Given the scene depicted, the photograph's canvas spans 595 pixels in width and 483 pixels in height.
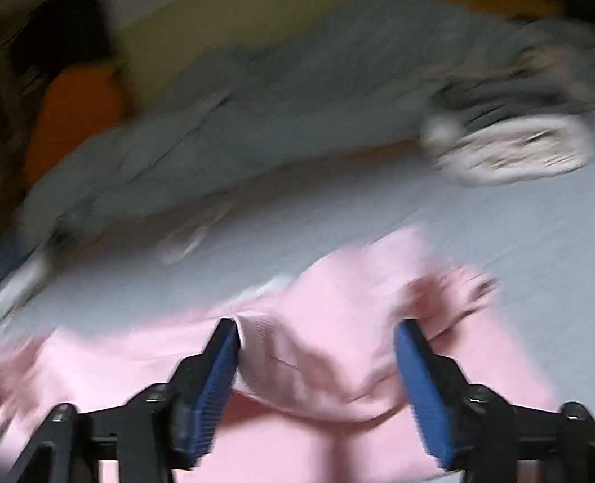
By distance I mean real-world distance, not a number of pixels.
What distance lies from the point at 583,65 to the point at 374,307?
599 millimetres

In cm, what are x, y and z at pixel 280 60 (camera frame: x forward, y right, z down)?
(88.0, -5.4, -50.7)

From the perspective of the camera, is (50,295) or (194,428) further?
(50,295)

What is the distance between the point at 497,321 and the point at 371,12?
848 millimetres

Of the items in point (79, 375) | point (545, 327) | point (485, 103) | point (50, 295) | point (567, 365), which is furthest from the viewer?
point (50, 295)

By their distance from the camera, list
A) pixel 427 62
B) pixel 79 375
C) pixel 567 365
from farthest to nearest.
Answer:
1. pixel 427 62
2. pixel 79 375
3. pixel 567 365

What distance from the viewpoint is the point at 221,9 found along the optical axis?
92.0 centimetres

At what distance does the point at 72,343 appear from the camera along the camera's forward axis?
0.284 meters

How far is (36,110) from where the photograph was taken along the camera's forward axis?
0.985 metres

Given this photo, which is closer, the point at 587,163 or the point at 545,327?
the point at 545,327

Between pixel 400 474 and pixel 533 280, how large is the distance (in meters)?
0.147

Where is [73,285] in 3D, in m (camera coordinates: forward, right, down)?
(0.477, -0.366, 0.072)

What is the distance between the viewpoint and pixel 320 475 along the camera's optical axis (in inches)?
5.51

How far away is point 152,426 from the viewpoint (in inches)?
2.57

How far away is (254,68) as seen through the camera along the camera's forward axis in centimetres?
90.5

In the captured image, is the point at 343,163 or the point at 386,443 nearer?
the point at 386,443

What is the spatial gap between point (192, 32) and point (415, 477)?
121.5cm

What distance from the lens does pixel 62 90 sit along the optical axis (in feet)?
2.919

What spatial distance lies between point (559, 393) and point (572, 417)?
0.093 meters

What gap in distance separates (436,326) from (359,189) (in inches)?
10.58

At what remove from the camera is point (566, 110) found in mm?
266

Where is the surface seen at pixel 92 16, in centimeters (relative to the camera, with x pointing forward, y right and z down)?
(86.2, -73.1, -77.6)

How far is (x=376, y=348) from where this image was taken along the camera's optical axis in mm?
153
